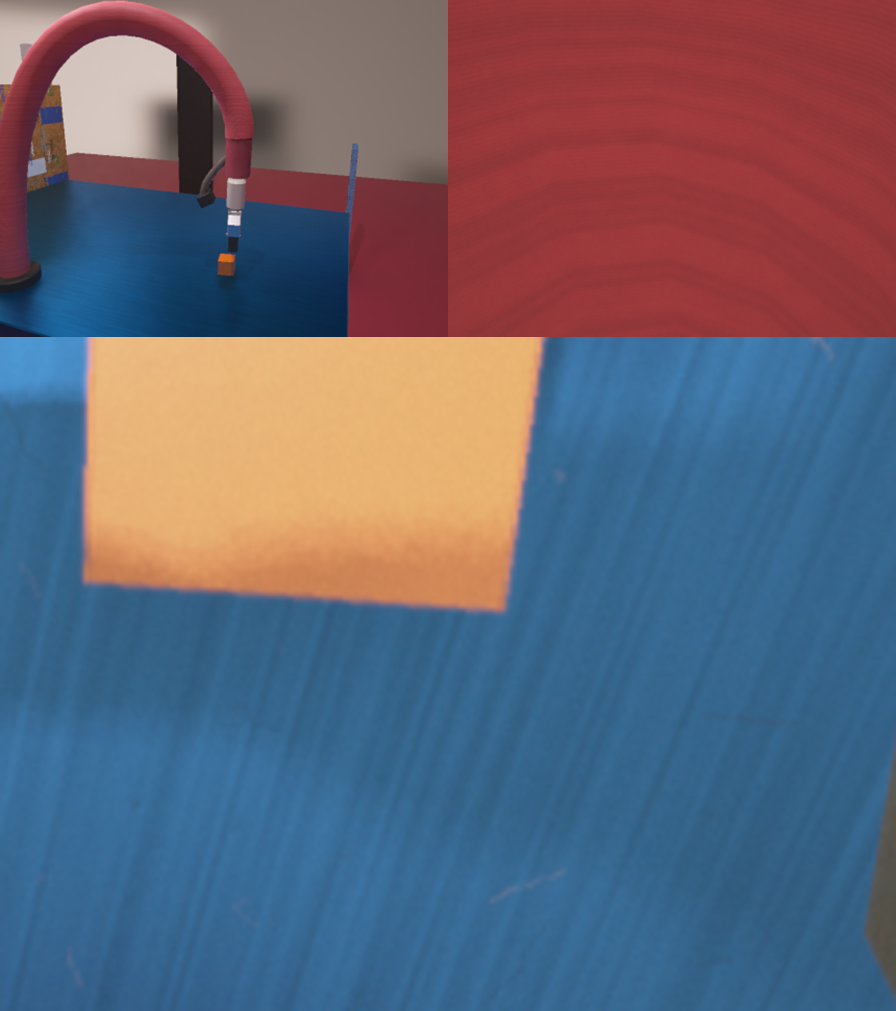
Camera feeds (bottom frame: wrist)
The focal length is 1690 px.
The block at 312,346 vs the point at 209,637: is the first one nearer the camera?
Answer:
yes
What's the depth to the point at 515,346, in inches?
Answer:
approx. 4.6 inches
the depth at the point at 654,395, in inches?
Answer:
approx. 6.0 inches
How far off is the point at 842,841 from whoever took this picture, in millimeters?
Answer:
approx. 175 millimeters
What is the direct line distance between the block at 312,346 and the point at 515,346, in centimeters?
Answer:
approx. 1.4 centimeters
